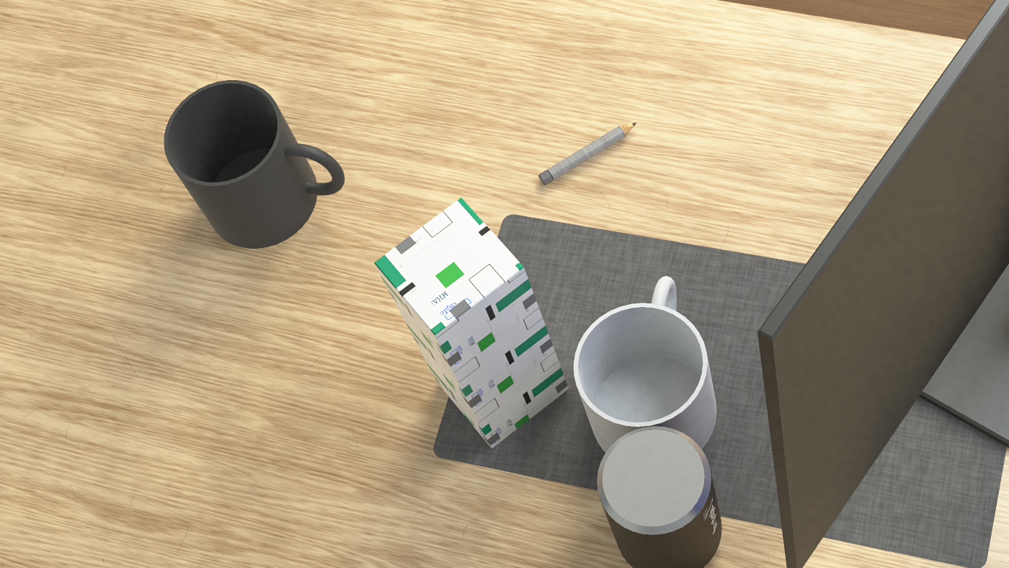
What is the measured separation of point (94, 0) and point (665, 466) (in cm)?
69.8

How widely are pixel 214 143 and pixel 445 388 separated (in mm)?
284

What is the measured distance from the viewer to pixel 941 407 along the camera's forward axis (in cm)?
128.7

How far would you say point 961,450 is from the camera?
1.277 meters

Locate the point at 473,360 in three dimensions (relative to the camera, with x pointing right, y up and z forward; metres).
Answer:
(-0.020, -0.050, 1.218)

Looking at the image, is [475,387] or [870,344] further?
[475,387]

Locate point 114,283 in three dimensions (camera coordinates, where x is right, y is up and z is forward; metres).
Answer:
(-0.307, 0.000, 1.455)

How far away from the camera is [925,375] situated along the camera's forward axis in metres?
1.164

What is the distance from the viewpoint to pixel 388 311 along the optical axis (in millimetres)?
1402

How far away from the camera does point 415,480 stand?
1338 millimetres

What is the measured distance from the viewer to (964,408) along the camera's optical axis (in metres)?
1.279

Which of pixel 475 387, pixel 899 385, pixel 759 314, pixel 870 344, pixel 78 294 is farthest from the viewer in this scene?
pixel 78 294

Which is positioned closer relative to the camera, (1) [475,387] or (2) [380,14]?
(1) [475,387]

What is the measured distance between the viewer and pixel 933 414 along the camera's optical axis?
1292mm

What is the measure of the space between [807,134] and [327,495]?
17.81 inches

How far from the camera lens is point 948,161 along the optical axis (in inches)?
36.71

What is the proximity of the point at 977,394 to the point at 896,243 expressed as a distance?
0.389 m
